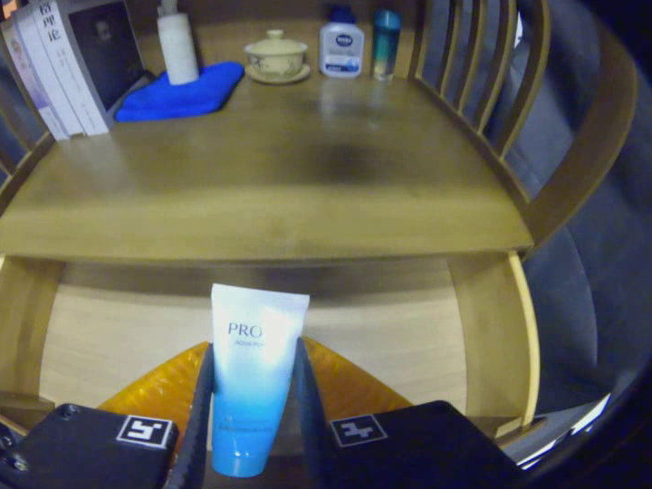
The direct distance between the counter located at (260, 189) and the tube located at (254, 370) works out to 14.8 cm.
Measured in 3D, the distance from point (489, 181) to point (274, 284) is 25.1 cm.
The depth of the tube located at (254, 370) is 13.2 cm.
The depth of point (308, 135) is 26.1 cm.
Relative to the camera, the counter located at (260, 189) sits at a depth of 21.5 cm.
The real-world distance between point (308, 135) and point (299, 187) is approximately 8.1 cm.
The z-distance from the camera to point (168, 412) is 7.1 cm.
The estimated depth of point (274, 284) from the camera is 29.3 cm.
